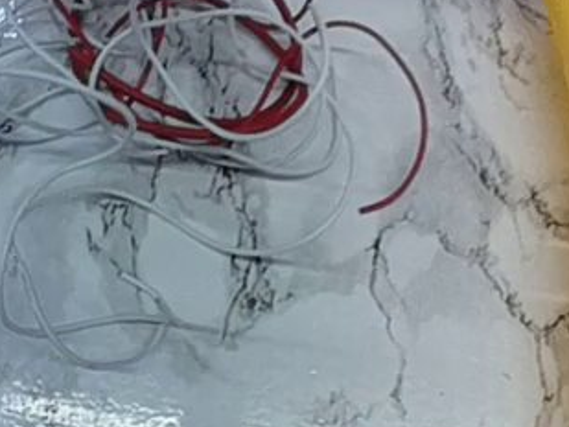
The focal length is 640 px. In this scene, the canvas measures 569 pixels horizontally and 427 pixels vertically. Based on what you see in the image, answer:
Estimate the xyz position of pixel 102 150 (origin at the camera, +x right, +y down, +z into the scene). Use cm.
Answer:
(-5.5, -2.0, 18.7)

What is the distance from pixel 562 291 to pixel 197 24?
147 millimetres

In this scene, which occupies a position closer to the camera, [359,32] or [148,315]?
[148,315]

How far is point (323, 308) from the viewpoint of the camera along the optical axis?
180mm

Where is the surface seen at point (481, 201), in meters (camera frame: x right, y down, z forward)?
(0.063, -0.004, 0.196)

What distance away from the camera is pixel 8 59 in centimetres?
19.4

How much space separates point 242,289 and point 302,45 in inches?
3.17

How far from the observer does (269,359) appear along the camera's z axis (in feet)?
0.569

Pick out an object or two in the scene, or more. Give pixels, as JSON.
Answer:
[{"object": "cables", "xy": [159, 57]}]

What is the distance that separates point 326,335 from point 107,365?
0.062 meters

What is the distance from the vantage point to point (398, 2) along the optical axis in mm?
217

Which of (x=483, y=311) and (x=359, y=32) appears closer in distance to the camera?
(x=483, y=311)

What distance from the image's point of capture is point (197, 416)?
16.6 cm

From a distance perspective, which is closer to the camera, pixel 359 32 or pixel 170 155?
pixel 170 155

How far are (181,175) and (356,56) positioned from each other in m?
0.072

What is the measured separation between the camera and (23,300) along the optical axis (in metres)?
0.170

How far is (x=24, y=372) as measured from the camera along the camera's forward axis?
0.538ft

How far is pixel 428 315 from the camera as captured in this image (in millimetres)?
182
